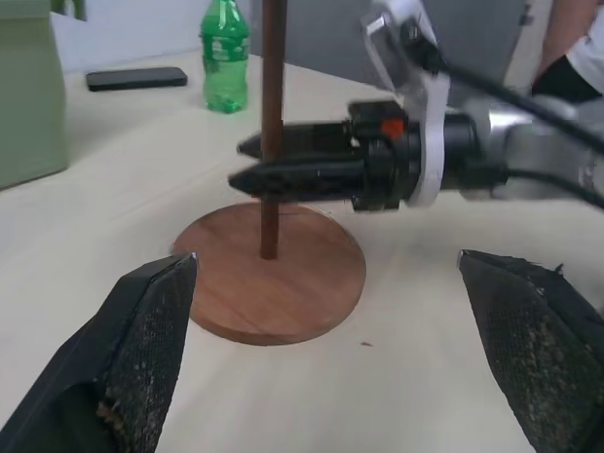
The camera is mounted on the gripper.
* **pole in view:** Yes.
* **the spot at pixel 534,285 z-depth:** 73 mm.
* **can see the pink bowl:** No.
